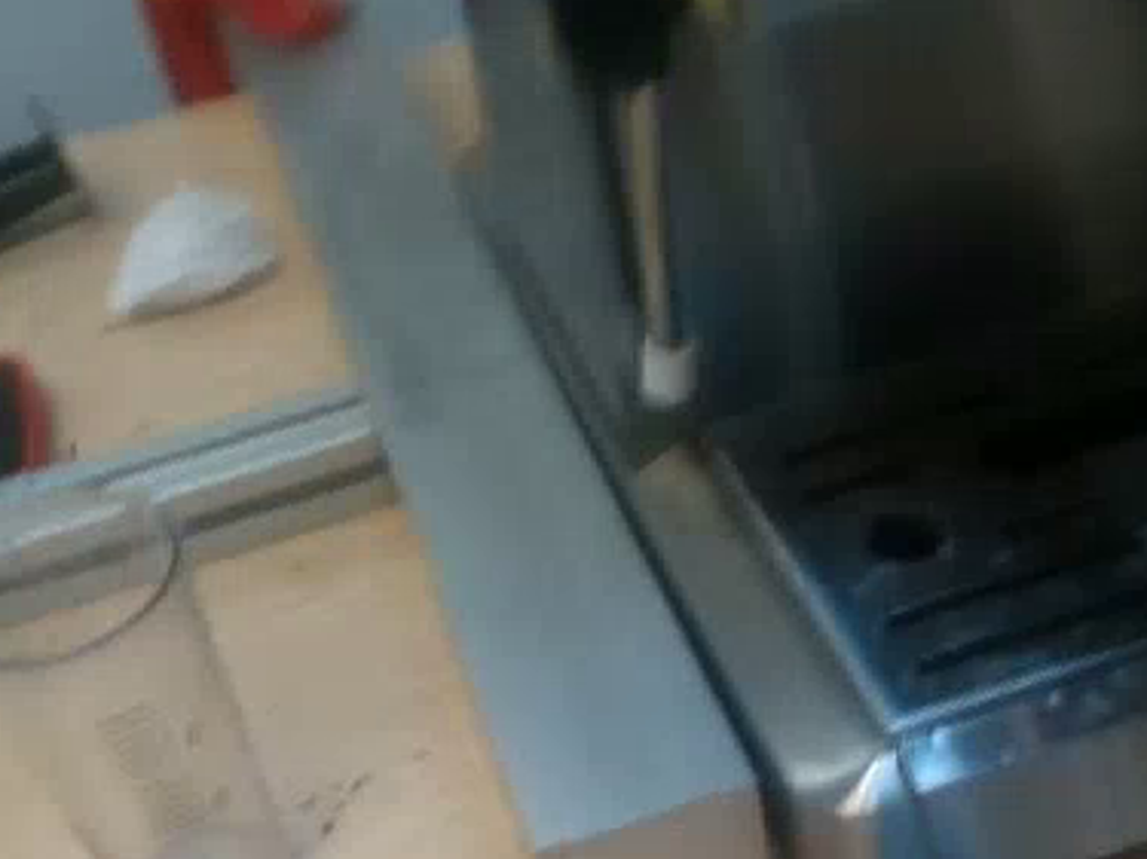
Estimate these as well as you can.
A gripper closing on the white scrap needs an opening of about 4 cm.
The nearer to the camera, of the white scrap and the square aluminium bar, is the square aluminium bar.
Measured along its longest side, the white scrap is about 5 cm.
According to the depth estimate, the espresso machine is 46 cm from the camera.
